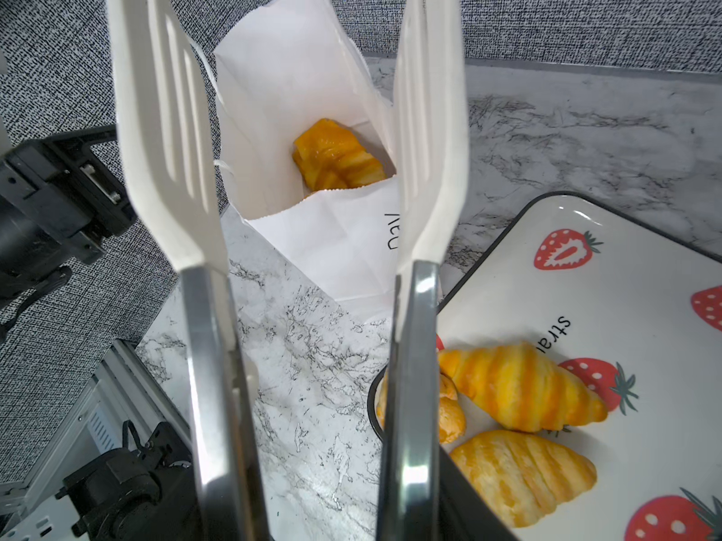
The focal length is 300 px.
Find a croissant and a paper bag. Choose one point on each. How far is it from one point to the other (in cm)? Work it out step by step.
Croissant: pixel (524, 390), depth ≈ 28.5 cm
Paper bag: pixel (295, 77), depth ≈ 31.3 cm
Difference across the image ≈ 36.3 cm
Depth difference = 31.3 − 28.5 = 2.8 cm
Total distance = √(difference across the image² + depth difference²) = √(36.3² + 2.8²) = 36.4 cm
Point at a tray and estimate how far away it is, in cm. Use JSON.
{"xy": [620, 309], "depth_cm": 31.6}
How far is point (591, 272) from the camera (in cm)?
33.7
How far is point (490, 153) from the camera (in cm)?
44.1
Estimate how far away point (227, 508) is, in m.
0.059
